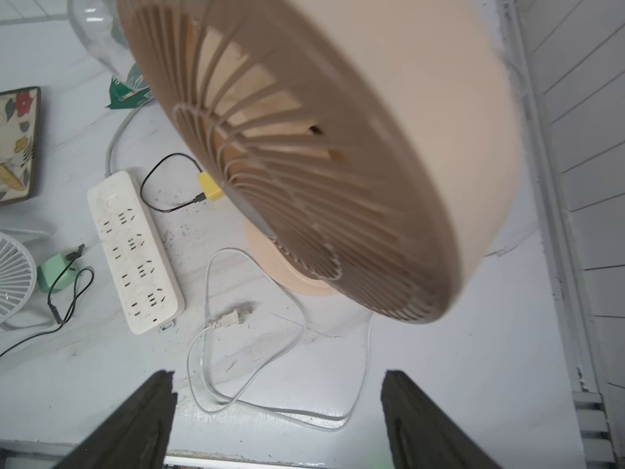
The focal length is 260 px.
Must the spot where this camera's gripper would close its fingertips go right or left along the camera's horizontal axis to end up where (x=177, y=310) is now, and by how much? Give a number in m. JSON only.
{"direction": "left", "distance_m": 0.183}

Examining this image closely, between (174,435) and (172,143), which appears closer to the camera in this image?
(174,435)

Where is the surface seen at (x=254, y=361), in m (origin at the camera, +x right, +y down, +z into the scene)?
(-0.080, 0.161, 0.351)

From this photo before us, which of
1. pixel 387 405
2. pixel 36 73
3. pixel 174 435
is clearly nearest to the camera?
pixel 387 405

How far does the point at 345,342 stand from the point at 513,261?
0.252 meters

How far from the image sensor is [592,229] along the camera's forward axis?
418 millimetres

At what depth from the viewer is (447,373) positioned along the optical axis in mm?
357

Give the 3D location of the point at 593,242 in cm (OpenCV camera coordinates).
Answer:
(38.9, 1.0, 41.7)

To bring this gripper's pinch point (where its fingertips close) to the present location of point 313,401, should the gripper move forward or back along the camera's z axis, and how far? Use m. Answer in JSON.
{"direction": "forward", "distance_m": 0.248}

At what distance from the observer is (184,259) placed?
0.380 meters

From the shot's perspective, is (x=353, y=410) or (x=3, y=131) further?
(x=3, y=131)

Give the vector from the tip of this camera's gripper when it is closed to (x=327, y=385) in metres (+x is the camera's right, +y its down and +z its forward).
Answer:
(0.027, 0.134, 0.253)

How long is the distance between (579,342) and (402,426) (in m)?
0.443

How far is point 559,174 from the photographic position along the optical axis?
459 millimetres

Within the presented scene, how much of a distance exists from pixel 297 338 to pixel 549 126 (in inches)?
20.10

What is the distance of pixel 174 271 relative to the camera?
0.379 metres

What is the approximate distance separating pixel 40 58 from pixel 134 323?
0.545 m

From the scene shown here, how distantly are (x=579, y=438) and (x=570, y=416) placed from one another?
0.022 m

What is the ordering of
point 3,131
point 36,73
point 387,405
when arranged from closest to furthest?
point 387,405
point 3,131
point 36,73

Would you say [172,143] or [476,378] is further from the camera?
[172,143]

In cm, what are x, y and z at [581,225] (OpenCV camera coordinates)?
(38.4, -1.2, 42.8)

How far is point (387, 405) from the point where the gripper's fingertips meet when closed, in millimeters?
37

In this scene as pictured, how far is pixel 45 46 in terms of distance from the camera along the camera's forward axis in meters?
0.467

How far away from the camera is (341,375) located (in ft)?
1.150

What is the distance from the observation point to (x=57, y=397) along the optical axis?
1.086ft

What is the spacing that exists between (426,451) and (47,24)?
842 millimetres

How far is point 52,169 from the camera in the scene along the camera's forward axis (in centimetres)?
40.7
